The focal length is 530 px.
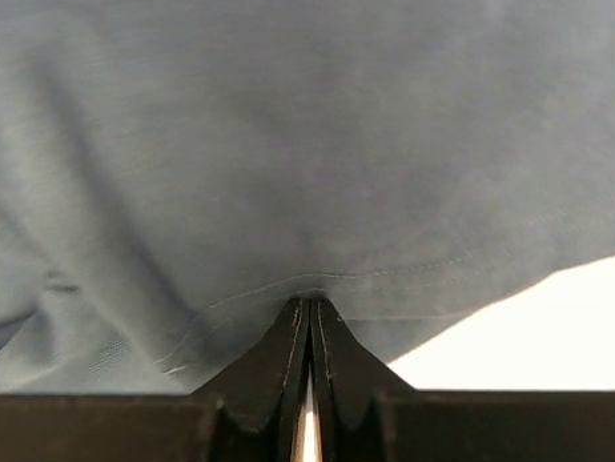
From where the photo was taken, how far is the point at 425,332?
0.523 ft

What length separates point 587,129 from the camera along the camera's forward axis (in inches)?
5.56

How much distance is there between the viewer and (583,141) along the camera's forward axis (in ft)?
0.467

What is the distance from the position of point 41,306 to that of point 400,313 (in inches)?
3.75

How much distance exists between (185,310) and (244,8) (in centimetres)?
7.5

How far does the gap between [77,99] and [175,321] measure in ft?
0.194

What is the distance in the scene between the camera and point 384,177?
0.133 metres

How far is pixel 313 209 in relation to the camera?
13.1 centimetres

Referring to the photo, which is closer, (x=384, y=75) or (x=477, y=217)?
(x=384, y=75)

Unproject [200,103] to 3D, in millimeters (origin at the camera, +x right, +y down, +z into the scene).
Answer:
(-23, -28, 114)

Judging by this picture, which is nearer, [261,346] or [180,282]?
[261,346]

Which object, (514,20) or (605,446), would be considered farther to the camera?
(514,20)

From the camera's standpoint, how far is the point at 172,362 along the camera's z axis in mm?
138

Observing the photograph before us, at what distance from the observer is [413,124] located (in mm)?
129

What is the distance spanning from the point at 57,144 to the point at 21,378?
0.205 ft

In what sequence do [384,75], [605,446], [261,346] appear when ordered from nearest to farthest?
[605,446] → [261,346] → [384,75]

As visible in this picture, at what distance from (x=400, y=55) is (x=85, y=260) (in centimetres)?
8.7

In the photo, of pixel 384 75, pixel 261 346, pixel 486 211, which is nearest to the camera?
pixel 261 346

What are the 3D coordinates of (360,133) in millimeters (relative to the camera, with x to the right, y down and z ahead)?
(13, -23, 127)

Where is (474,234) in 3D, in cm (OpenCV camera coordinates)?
(4.6, 0.1, 14.6)

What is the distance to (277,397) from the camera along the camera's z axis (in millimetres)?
77

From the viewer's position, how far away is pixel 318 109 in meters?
0.122

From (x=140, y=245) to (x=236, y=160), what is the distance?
31mm
